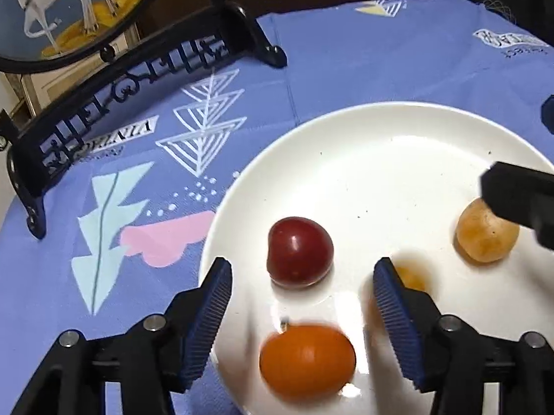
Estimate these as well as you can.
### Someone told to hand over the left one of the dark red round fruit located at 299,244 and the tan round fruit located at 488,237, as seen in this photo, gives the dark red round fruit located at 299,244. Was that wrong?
no

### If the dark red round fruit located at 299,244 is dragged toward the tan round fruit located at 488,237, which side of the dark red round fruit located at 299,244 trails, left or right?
left

